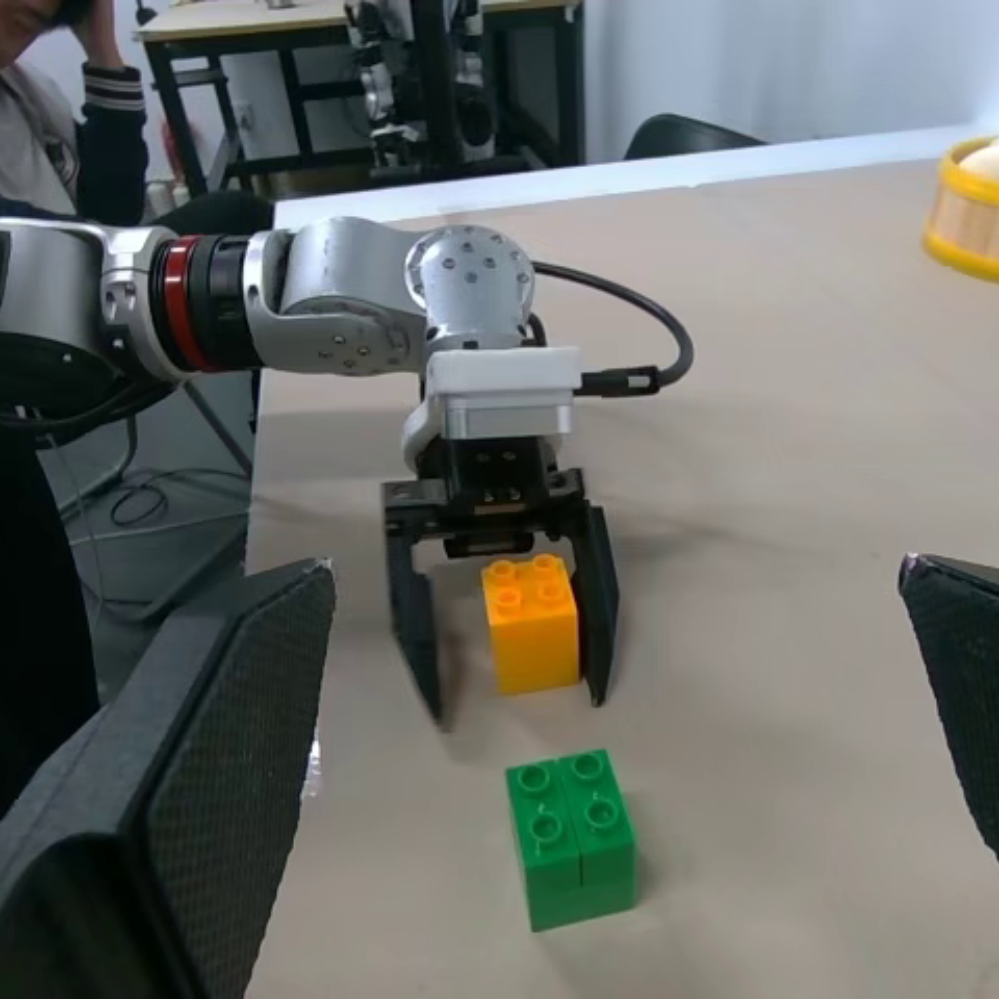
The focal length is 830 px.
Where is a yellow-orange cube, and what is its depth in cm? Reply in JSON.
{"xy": [531, 602], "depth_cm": 28.2}
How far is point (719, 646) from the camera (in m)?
0.307
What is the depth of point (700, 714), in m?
0.282
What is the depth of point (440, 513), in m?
0.298
